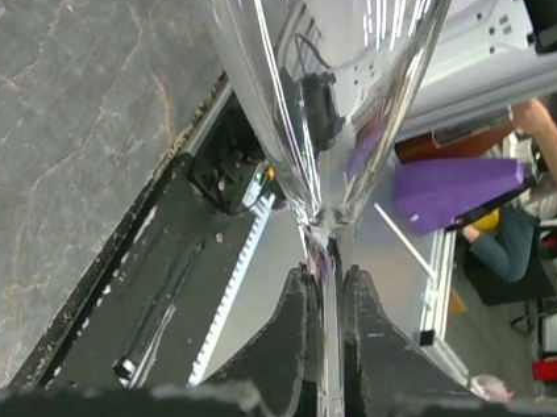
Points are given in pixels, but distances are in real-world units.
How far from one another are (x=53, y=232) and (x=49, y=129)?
0.085 m

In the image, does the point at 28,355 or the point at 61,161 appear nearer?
the point at 28,355

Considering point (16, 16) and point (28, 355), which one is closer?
point (28, 355)

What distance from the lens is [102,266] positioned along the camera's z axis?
491 millimetres

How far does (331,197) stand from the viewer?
11.4 cm

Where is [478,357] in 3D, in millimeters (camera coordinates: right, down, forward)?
(1171, 867, 3219)

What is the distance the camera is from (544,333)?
4.249 m

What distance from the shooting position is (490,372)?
130.64 inches

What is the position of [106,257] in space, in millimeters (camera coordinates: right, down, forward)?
(-142, 41, 496)

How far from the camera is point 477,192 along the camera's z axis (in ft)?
2.874

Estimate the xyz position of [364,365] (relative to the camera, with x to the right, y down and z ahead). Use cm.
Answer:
(1.2, 2.2, 8.0)

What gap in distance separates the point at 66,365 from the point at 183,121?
268 mm

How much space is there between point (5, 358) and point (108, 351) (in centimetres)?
7.9

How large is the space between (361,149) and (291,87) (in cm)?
1.8

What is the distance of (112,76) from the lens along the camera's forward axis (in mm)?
545

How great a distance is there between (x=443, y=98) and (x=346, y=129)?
2.784 ft

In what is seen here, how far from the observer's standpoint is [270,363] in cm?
8.3

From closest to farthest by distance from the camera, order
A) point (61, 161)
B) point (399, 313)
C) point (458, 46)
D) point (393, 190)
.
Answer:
point (61, 161)
point (458, 46)
point (399, 313)
point (393, 190)

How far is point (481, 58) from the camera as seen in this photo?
1.729ft

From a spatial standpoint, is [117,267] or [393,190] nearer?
[117,267]

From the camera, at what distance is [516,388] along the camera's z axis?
143.90 inches

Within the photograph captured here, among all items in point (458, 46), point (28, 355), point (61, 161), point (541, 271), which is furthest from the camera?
point (541, 271)

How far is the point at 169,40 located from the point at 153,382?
0.346 m
